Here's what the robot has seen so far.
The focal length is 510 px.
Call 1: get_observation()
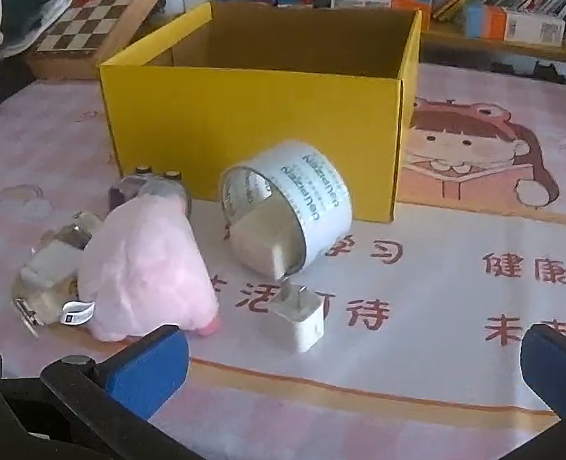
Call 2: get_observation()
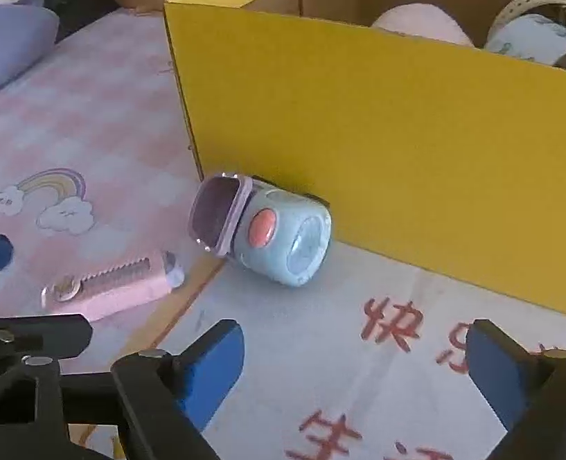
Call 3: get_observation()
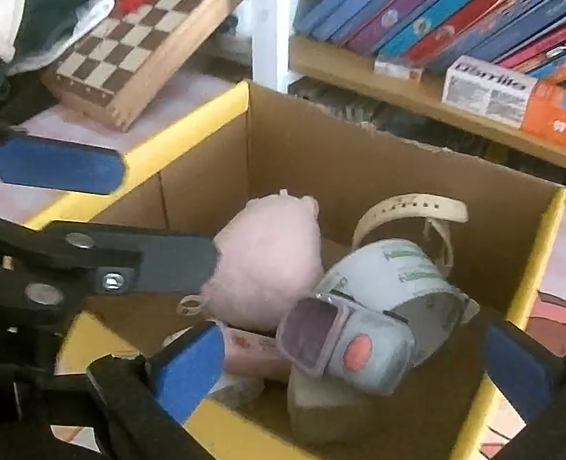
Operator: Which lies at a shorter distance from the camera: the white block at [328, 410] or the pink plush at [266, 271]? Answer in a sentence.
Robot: Of the white block at [328, 410] and the pink plush at [266, 271], the shallower in depth is the white block.
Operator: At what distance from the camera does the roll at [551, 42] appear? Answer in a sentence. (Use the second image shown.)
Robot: The roll at [551, 42] appears at a camera distance of 23.8 centimeters.
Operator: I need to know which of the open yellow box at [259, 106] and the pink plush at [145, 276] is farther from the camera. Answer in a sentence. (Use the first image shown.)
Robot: Seen from the camera, of the open yellow box at [259, 106] and the pink plush at [145, 276] the further one is the open yellow box.
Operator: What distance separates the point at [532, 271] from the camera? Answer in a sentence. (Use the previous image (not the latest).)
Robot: The distance between the camera and the point at [532, 271] comes out to 20.7 centimeters.
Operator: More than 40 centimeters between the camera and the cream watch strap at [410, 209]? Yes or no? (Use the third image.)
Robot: No
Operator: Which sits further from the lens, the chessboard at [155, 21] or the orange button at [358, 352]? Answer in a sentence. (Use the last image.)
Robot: Of the orange button at [358, 352] and the chessboard at [155, 21], the camera is farther from the chessboard.
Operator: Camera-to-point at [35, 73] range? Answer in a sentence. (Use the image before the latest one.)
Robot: The point at [35, 73] appears at a camera distance of 46.6 centimeters.
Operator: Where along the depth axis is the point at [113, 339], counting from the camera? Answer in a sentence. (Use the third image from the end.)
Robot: The distance between the camera and the point at [113, 339] comes out to 30.5 centimeters.
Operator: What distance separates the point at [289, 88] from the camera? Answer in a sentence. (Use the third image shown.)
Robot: The distance from the camera to the point at [289, 88] is 62.9 centimeters.
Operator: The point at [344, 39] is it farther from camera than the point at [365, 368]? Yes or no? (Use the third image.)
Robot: Yes
